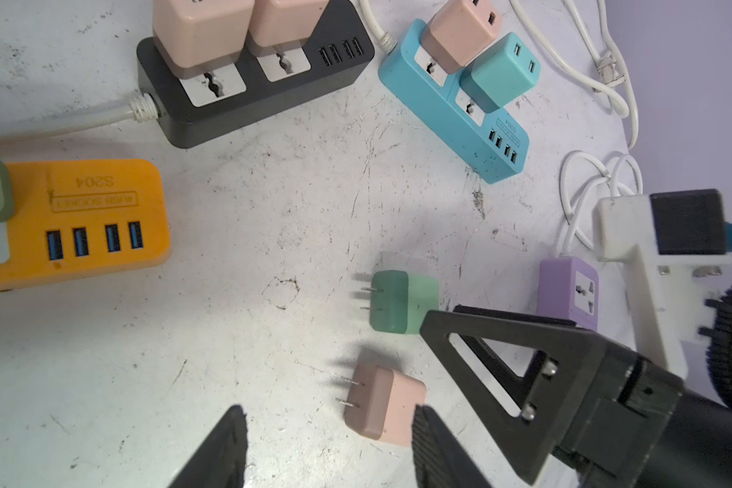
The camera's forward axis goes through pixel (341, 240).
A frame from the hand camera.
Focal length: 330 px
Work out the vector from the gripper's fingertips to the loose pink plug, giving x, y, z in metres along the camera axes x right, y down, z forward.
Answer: (0.032, 0.051, 0.116)
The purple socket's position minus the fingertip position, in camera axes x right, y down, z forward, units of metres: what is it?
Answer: (0.227, -0.004, 0.222)
